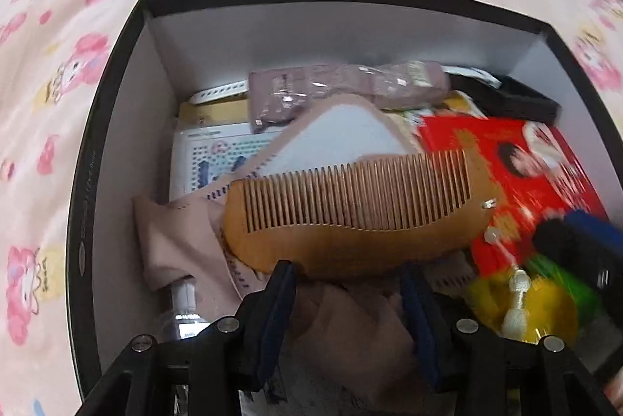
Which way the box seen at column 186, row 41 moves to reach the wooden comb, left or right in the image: right.
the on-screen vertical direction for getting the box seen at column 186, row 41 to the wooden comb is down
